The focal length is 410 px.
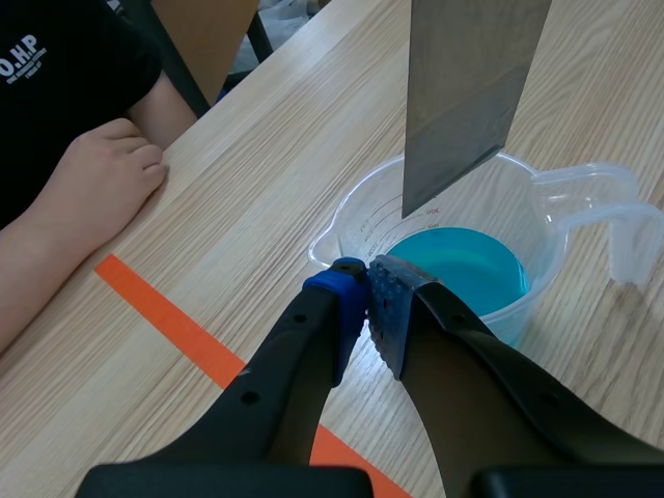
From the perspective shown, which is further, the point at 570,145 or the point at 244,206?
the point at 244,206

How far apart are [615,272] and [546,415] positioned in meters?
0.17

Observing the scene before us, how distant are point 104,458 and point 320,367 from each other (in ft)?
0.72

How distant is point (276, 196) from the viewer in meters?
0.33

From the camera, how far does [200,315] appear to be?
0.28 meters

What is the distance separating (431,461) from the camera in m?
0.19

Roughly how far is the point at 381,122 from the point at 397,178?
16.6cm

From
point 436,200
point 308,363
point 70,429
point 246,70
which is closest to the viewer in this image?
point 308,363

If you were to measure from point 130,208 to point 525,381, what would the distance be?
36.1 cm

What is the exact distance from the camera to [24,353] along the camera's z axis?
30.7cm

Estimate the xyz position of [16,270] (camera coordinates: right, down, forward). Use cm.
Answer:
(-24.2, 1.0, 30.6)

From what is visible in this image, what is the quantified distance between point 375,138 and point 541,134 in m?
0.12

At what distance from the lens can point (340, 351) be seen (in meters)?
0.11

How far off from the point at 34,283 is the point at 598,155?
42.0 centimetres

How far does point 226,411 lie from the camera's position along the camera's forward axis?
65 millimetres

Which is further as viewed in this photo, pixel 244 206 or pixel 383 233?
pixel 244 206

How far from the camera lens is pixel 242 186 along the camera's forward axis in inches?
13.72

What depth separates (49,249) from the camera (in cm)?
32.0

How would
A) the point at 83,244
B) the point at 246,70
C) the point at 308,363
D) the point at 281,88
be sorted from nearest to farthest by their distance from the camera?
the point at 308,363, the point at 83,244, the point at 281,88, the point at 246,70

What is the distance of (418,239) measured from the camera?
0.751 feet

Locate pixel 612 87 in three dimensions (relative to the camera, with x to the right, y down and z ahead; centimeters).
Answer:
(20.5, -12.5, 29.8)

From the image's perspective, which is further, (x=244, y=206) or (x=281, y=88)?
(x=281, y=88)

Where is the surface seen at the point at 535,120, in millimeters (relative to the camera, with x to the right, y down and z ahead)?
(149, -101, 300)
